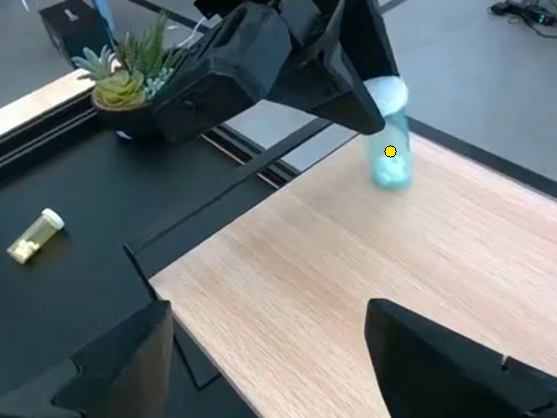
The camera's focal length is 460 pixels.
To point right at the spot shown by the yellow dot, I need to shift 0.081 metres to the right and 0.013 metres up.
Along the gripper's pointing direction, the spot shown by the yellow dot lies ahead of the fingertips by 0.156 metres.
